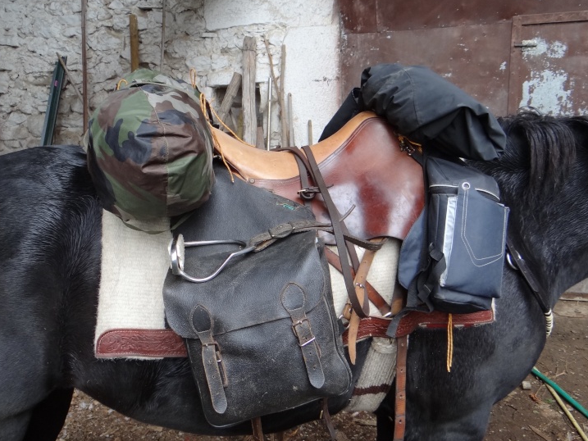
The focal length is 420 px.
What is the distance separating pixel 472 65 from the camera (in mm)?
3326

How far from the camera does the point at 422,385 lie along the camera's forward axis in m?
1.33

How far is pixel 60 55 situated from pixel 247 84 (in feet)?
6.84

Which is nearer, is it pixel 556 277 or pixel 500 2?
pixel 556 277

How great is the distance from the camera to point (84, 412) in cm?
259

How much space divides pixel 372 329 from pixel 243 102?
118 inches

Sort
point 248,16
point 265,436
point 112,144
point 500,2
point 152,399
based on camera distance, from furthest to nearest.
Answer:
1. point 248,16
2. point 500,2
3. point 265,436
4. point 152,399
5. point 112,144

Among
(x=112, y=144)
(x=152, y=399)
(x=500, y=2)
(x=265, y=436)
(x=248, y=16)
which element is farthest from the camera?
(x=248, y=16)

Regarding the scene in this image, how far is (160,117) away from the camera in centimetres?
97

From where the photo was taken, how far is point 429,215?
1188mm

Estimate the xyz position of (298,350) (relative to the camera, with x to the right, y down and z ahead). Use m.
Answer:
(0.01, 0.33, 1.06)

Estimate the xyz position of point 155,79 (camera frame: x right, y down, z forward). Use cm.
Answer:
(-39, -39, 116)

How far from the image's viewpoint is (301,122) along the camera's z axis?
3.79 meters

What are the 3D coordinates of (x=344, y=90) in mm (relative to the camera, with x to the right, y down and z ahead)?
(446, -1158, 3666)

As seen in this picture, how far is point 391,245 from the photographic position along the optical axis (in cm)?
124

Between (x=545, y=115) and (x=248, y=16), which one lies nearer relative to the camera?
(x=545, y=115)

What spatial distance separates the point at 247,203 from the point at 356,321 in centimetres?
46

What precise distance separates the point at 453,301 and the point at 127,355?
883mm

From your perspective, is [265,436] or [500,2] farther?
[500,2]

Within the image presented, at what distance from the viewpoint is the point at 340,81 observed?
3661mm

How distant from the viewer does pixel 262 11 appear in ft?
12.2

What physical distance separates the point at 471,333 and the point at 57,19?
4.80 m

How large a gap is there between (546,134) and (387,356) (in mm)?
874
